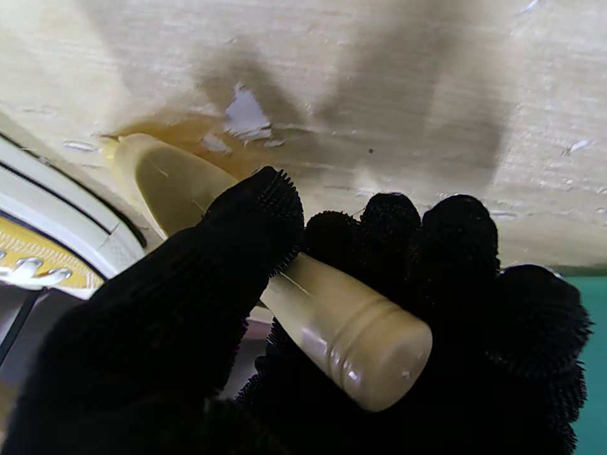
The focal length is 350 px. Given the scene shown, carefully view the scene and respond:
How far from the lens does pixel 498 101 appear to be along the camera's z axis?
0.082 m

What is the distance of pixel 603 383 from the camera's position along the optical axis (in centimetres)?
11.3

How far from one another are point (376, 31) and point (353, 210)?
0.083 metres

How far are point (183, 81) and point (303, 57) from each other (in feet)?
0.133

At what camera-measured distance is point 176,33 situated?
91 millimetres

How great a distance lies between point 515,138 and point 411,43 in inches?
1.60

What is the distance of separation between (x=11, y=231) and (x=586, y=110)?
227 mm

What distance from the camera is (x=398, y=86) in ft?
0.284

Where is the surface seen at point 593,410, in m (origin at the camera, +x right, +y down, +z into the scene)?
(0.103, 0.065, 0.111)

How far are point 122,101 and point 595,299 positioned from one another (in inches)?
7.79

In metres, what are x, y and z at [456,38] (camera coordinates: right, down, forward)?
(0.032, -0.040, 0.072)

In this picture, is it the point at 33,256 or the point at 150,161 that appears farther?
the point at 33,256

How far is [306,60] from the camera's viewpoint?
87 mm

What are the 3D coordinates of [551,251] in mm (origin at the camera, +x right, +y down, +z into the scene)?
(106, 10, 138)

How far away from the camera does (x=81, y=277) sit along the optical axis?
8.45 inches

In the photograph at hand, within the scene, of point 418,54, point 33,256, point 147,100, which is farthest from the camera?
point 33,256

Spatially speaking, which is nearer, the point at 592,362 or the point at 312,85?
the point at 312,85

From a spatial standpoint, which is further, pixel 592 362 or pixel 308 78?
pixel 592 362

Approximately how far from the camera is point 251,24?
8.3 centimetres

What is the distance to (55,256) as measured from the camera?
0.639 ft

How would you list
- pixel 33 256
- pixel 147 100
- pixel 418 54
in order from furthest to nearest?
1. pixel 33 256
2. pixel 147 100
3. pixel 418 54

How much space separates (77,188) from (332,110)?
157 millimetres

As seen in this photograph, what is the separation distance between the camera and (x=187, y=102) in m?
0.114
